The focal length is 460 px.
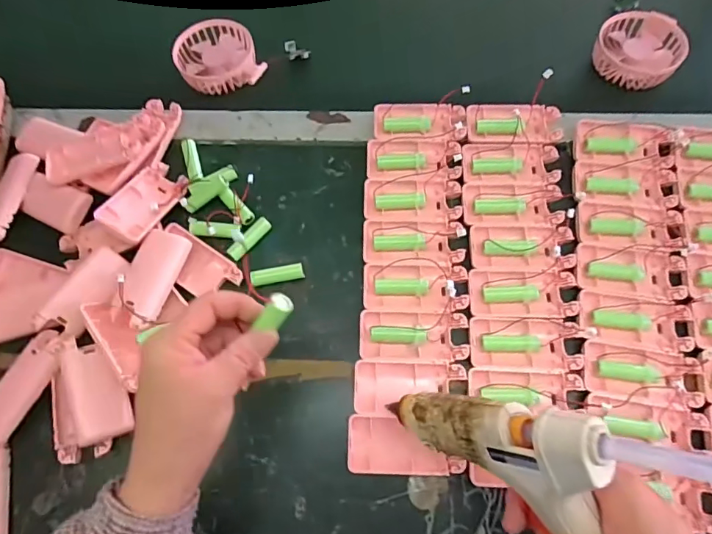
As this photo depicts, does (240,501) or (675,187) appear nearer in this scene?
(240,501)

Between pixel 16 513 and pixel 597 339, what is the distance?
20.03 inches

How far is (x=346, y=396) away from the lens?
40.5 centimetres

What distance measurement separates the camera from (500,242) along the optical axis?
0.437 m

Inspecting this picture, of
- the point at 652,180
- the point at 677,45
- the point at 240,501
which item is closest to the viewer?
the point at 240,501

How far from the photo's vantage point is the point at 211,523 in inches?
14.45

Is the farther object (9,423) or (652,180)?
(652,180)

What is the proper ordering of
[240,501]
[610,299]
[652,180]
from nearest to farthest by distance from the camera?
[240,501], [610,299], [652,180]

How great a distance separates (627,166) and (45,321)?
565mm

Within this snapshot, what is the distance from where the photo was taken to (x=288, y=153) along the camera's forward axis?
1.611 feet

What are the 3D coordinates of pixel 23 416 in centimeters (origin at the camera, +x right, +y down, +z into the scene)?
(-28.3, 12.7, 38.7)

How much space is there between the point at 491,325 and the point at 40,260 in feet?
1.413

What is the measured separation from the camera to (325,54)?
2.302ft

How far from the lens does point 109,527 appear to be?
24.8 centimetres

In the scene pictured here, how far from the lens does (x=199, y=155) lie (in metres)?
0.484

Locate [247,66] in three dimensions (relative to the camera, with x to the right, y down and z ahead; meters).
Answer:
(-0.121, -0.224, 0.514)

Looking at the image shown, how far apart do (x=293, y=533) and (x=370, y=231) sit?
268mm

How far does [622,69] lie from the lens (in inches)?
19.64

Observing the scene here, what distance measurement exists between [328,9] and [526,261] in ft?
1.578

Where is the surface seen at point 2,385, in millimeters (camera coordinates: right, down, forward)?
(-309, 104, 397)

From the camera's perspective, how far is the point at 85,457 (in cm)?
38.2

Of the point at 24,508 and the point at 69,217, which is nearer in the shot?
the point at 24,508

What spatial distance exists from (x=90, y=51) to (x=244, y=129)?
1.469 ft
